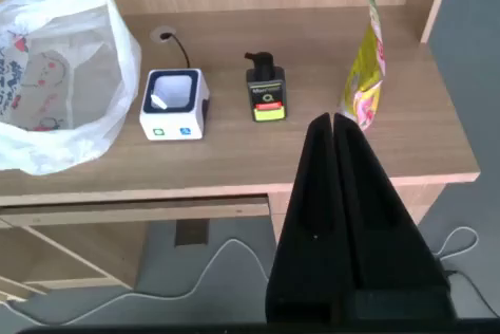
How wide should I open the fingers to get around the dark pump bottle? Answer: Around 2.4 inches
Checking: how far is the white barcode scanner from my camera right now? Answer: Around 22.9 inches
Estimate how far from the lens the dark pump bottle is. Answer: Around 22.4 inches
